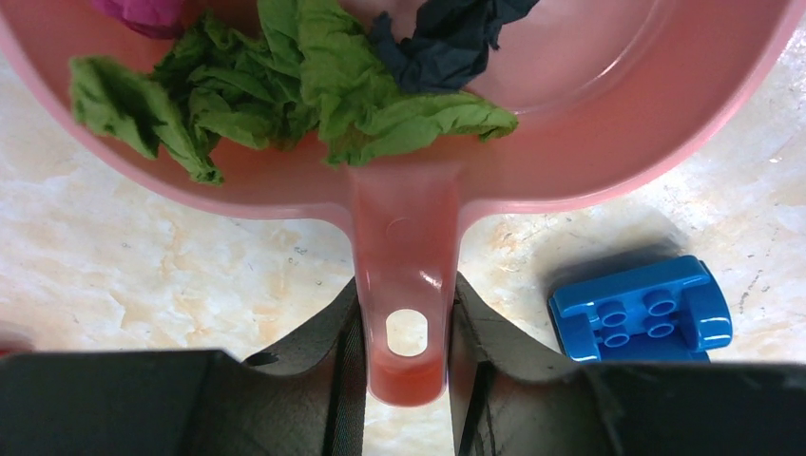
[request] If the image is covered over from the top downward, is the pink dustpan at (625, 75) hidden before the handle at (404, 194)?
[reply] Yes
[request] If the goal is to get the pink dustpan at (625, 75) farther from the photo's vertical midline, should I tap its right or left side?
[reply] Left
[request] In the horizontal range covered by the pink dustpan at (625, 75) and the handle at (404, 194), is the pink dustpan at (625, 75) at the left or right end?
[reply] Right
